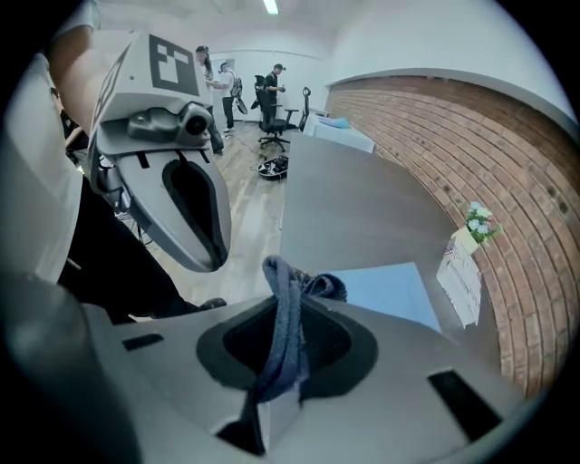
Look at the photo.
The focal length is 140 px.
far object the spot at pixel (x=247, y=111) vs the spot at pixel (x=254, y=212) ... The spot at pixel (x=247, y=111).
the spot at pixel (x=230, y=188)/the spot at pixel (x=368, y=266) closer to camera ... The spot at pixel (x=368, y=266).
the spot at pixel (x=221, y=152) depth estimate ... 198 centimeters.
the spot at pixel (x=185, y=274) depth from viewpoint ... 81 centimeters.
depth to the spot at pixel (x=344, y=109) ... 170 centimeters.
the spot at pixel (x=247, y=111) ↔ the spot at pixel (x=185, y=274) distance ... 431 centimeters.
